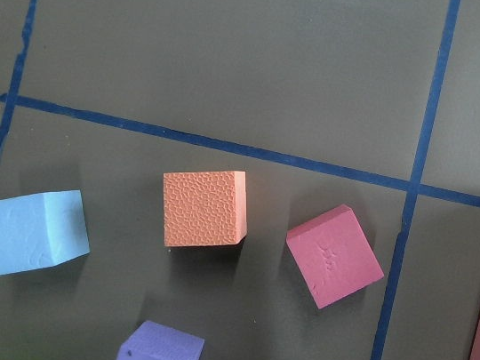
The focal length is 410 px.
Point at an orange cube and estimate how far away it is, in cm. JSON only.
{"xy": [204, 203], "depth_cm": 33.4}
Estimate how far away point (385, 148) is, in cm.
39.1
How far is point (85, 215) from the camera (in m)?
0.399
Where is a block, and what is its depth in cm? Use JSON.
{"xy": [334, 258], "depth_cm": 33.3}
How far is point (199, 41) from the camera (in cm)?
39.8
